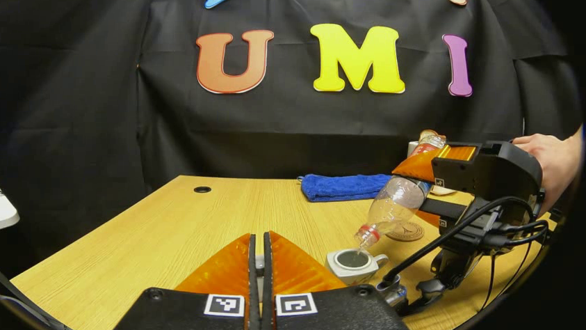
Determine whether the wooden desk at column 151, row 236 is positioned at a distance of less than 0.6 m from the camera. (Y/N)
Y
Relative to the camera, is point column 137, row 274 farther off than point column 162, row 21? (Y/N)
N
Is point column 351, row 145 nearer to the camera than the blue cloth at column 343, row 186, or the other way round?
blue cloth at column 343, row 186
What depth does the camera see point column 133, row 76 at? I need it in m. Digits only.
0.677
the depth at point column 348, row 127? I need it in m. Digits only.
0.763
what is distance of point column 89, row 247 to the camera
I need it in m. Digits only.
0.230
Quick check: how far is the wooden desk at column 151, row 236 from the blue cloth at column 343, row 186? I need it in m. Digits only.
0.516
